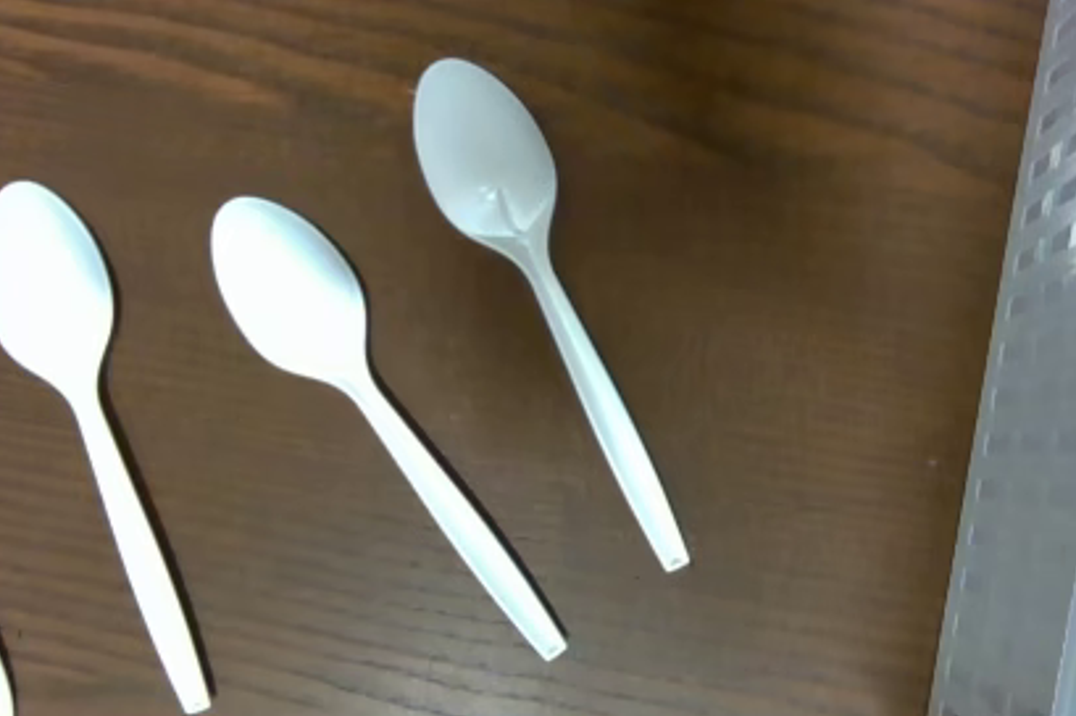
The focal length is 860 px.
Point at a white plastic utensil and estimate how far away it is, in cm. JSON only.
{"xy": [46, 285], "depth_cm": 25.5}
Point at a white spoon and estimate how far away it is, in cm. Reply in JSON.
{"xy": [485, 156], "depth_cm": 25.6}
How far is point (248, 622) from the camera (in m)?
0.260
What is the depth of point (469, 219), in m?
0.256
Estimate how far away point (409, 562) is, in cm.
26.0
